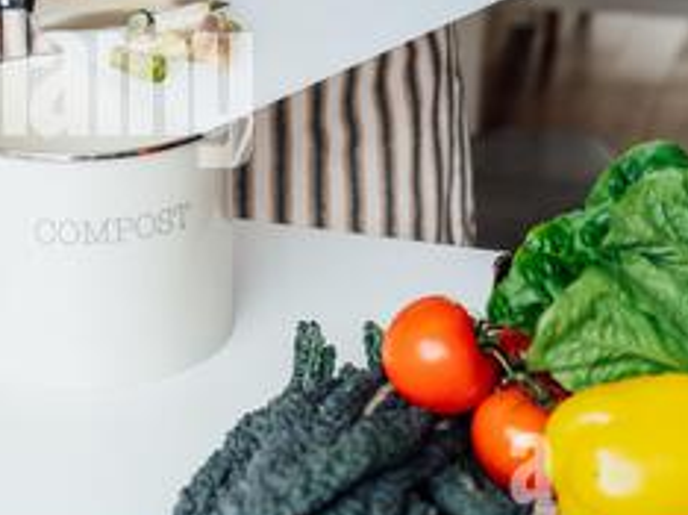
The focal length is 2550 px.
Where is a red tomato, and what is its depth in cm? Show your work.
Location: (436, 357)
Edges: (404, 310), (471, 407)
Apparent span = sqrt((471 - 404)**2 + (407 - 310)**2) = 118 px
Actual span ~ 6.3 cm
Distance from the camera = focal length * actual span / apparent span = 2550 * 6.3 / 118 = 136.1 cm
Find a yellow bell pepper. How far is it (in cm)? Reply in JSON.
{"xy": [648, 460], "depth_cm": 123.0}
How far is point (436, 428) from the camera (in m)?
1.334
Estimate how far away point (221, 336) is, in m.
1.525
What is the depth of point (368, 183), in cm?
192.6
